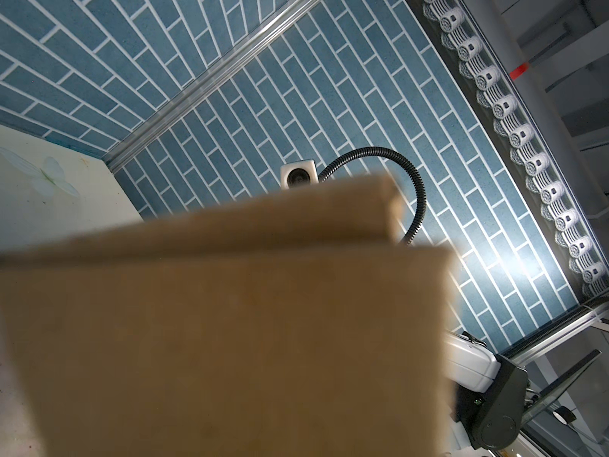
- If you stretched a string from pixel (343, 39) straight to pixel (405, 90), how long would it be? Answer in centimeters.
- 20.0 cm
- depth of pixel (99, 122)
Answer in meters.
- 0.544 m
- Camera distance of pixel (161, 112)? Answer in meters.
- 0.650 m
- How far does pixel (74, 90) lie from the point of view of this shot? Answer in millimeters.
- 446 mm
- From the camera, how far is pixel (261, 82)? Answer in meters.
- 0.691 m
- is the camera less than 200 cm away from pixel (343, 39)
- yep
